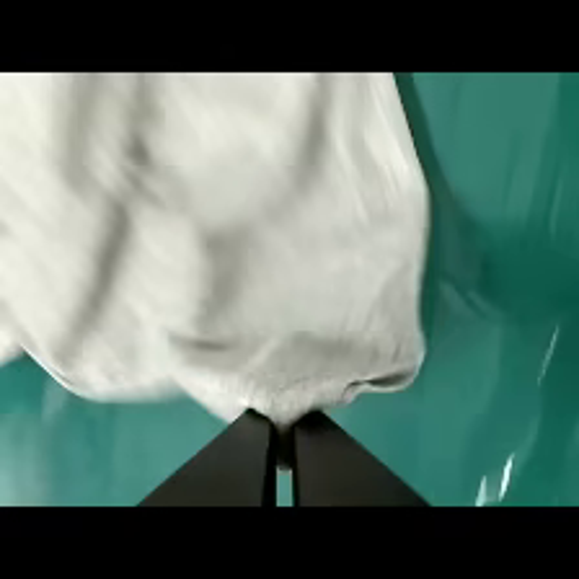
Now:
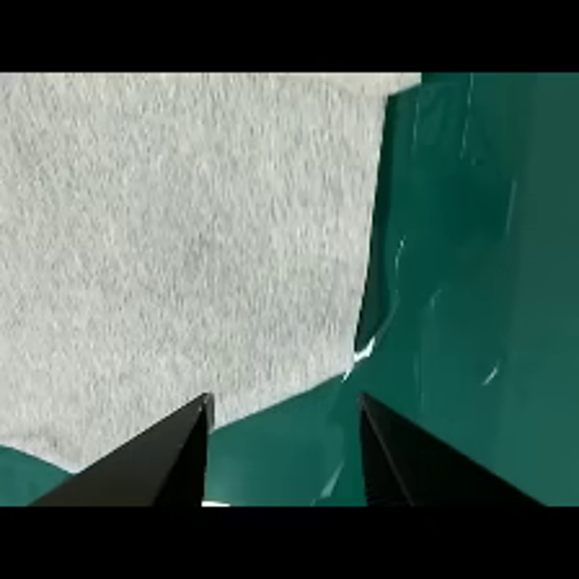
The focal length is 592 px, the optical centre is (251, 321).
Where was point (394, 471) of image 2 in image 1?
on the gripper
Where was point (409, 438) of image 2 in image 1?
on the gripper
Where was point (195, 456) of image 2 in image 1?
on the gripper
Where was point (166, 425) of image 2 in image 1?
on the gripper
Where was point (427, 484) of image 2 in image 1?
on the gripper
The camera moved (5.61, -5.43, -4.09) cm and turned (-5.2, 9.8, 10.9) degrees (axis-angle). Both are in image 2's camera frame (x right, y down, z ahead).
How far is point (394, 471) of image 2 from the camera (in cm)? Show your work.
In image 1: it moves with the camera, so can't triangulate
Depth ≈ 12.8 cm
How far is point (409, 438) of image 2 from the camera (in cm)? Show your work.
In image 1: it moves with the camera, so can't triangulate
Depth ≈ 13.2 cm
